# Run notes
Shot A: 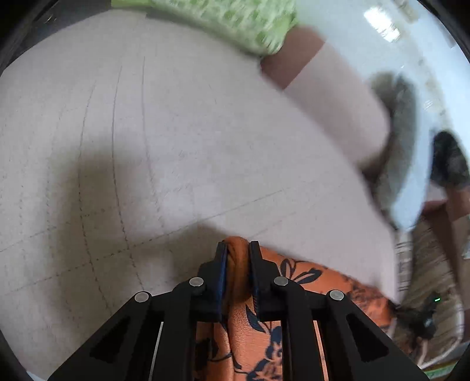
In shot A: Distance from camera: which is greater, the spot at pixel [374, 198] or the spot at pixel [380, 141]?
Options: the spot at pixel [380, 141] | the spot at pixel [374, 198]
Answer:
the spot at pixel [374, 198]
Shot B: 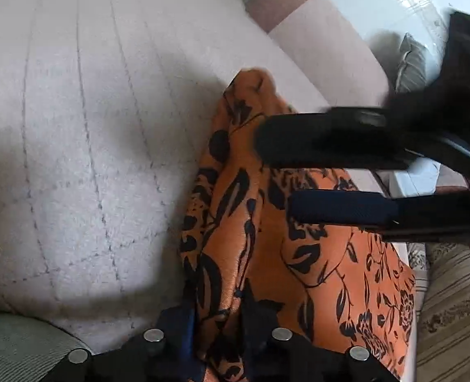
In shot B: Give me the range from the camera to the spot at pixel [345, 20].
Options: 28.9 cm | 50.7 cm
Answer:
50.7 cm
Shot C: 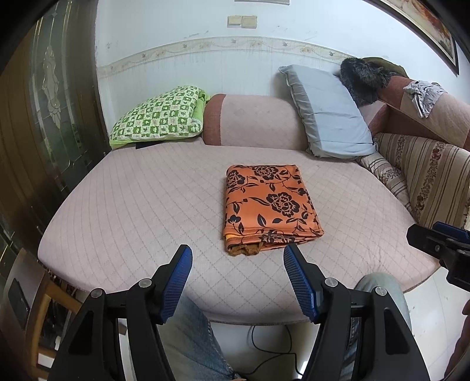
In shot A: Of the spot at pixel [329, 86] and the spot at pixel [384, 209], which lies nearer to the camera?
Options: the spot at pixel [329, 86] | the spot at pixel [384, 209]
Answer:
the spot at pixel [329, 86]
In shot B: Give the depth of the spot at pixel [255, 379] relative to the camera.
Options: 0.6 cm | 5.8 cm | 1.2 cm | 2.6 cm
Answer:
5.8 cm
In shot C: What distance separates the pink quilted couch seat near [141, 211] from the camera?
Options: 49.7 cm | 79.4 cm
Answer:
49.7 cm
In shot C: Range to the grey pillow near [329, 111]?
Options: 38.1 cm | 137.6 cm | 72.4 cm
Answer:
72.4 cm
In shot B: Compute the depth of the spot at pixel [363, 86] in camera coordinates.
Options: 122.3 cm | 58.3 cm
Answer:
58.3 cm
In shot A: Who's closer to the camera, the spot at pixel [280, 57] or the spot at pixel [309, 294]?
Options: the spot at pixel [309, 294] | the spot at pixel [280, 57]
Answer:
the spot at pixel [309, 294]
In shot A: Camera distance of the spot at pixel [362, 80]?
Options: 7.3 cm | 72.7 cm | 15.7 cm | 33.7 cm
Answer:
33.7 cm
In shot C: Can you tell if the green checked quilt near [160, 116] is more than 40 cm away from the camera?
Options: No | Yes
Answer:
Yes
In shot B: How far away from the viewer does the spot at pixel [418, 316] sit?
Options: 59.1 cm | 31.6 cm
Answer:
59.1 cm
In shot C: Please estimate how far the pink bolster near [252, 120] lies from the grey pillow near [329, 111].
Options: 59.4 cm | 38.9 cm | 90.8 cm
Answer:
38.9 cm
